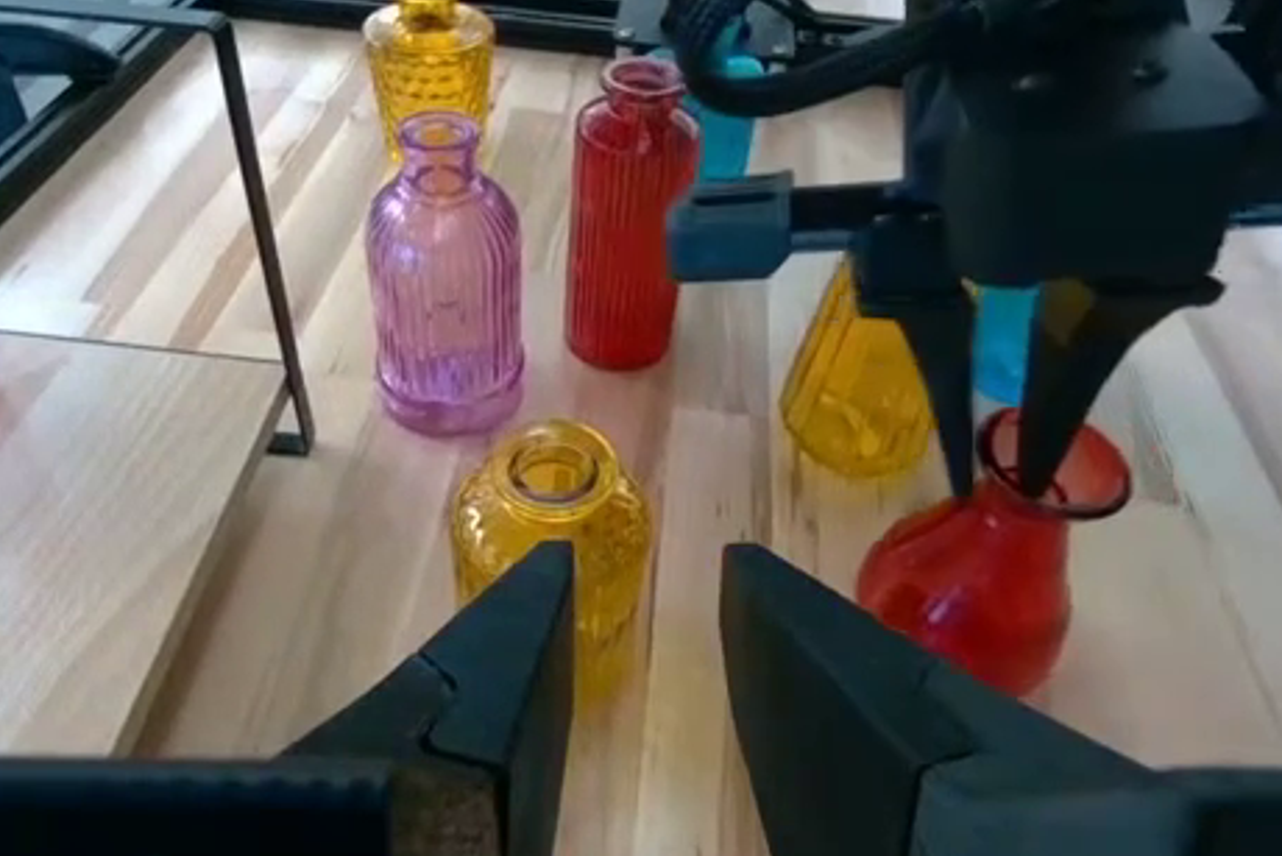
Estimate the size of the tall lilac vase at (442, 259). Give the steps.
True span ≈ 12.9 cm
Endpoints: (439, 112), (447, 433)
Span in the image = √((447 - 439)² + (433 - 112)²) = 321 px
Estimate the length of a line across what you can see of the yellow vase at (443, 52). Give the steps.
True span ≈ 6.8 cm
Endpoints: (373, 67), (493, 42)
Span in the image = √((493 - 373)² + (67 - 42)²) = 123 px
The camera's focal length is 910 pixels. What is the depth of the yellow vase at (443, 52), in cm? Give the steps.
Distance from the camera = focal length · true span / span in the image = 910 · 6.8 / 123 = 50.3 cm
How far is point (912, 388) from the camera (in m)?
0.35
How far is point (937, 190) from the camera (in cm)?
21.9
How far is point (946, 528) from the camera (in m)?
0.28
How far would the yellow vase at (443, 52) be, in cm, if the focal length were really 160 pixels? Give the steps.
Distance from the camera = focal length · true span / span in the image = 160 · 6.8 / 123 = 8.8 cm
